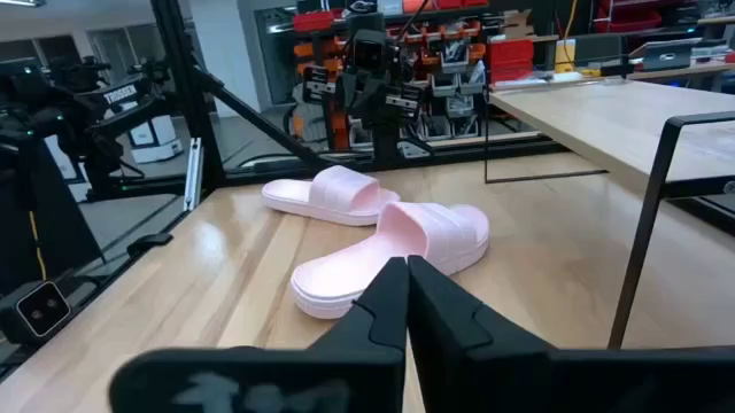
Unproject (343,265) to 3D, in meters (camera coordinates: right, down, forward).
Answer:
(-0.027, 0.060, 0.390)

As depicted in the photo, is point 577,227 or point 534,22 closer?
point 577,227

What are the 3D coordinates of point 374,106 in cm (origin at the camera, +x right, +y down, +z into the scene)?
(0.8, -15.3, 55.3)

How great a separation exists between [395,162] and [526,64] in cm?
186.7

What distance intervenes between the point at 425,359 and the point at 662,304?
342 mm

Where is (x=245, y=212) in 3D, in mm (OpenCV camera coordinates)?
(-209, 7, 623)

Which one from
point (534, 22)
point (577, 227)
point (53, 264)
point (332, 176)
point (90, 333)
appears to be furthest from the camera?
point (534, 22)

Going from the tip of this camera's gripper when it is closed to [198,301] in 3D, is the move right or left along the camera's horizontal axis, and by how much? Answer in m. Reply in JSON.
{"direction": "left", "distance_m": 0.199}

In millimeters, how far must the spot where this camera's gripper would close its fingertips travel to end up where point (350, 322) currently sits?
45

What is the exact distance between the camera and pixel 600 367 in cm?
3.4

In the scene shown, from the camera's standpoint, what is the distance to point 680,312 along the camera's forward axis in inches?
12.05

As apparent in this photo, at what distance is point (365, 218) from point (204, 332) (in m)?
0.251

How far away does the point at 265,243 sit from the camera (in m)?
0.513

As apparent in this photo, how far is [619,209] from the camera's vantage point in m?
0.482

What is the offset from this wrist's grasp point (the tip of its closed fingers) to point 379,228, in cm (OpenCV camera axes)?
(0.2, 0.6, 33.1)

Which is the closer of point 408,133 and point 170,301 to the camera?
point 170,301

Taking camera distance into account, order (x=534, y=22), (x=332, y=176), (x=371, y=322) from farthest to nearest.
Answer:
(x=534, y=22), (x=332, y=176), (x=371, y=322)

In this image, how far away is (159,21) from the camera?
0.631m

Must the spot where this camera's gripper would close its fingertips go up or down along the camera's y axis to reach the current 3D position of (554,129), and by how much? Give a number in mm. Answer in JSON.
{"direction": "up", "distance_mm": 91}

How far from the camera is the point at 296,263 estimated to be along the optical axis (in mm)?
455

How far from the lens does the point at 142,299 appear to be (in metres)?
0.418

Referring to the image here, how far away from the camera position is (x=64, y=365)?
1.103 ft

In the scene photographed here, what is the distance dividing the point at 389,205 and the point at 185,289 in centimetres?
25.6

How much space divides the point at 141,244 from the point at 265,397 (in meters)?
0.602

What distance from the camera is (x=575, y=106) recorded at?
406mm

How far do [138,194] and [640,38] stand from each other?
4.159 metres

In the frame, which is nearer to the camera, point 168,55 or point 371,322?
point 371,322
